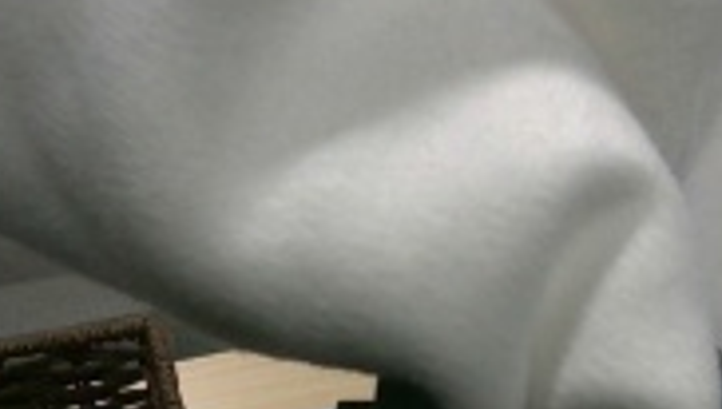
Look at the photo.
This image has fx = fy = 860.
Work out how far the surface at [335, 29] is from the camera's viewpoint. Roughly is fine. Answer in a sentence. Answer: The distance between the lens and the surface at [335, 29] is 8cm.
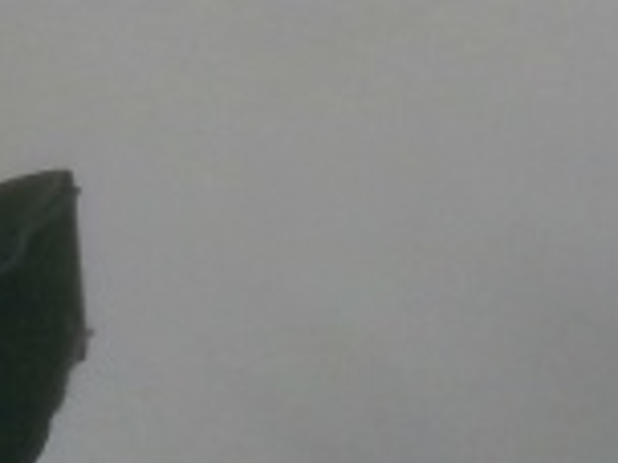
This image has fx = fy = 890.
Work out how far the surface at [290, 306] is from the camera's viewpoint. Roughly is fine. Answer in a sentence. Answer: The distance between the lens and the surface at [290, 306] is 21cm.
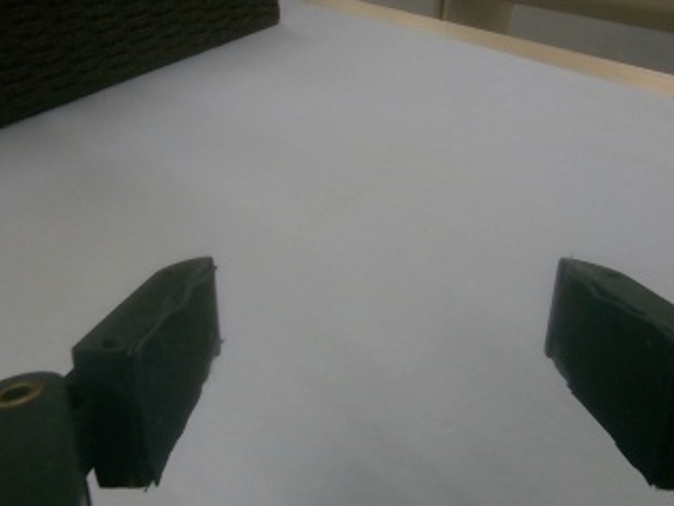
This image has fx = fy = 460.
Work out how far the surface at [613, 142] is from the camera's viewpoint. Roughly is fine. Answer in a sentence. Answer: The distance between the lens and the surface at [613, 142] is 30cm.
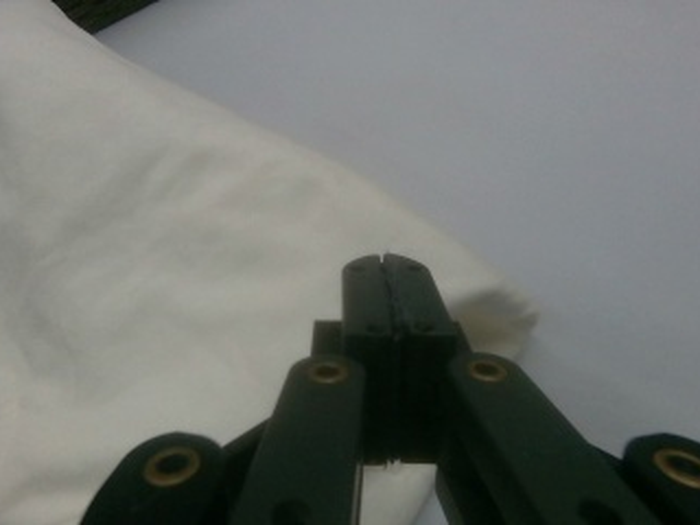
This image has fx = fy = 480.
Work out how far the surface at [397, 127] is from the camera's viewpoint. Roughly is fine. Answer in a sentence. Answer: The distance between the lens and the surface at [397, 127] is 26cm.
